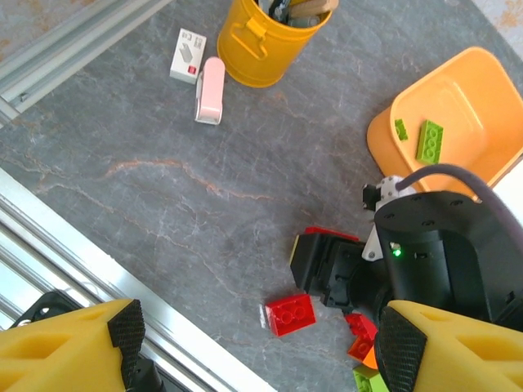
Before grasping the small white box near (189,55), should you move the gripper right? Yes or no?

No

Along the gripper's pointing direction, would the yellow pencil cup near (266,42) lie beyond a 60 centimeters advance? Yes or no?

No

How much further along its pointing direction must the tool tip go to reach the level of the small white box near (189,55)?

Looking down the gripper's axis, the fingertips are behind the small white box near (189,55) by 32.2 centimeters.

